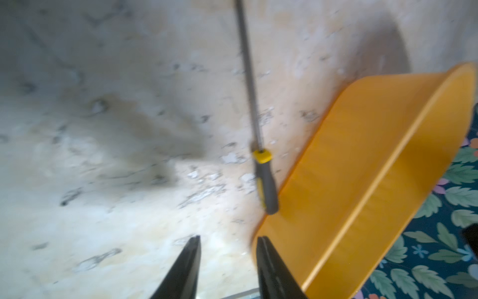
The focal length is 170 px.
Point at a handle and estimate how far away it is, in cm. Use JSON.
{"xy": [263, 157], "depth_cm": 13.7}
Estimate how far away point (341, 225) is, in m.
0.111
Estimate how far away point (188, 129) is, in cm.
11.0
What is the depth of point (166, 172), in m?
0.114
